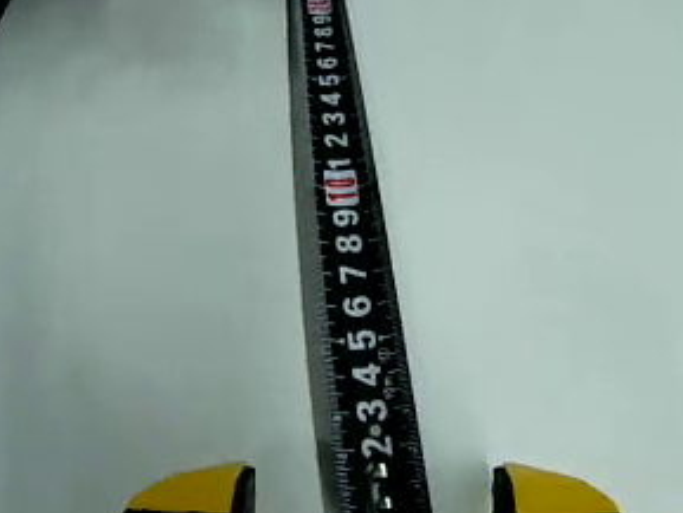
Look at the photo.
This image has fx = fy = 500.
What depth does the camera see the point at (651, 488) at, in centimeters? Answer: 12.9 centimeters
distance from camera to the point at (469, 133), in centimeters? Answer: 18.1 centimeters
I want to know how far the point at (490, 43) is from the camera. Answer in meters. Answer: 0.201 meters
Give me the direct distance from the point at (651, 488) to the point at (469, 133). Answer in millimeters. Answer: 144 millimeters
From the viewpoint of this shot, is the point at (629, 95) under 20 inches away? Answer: yep
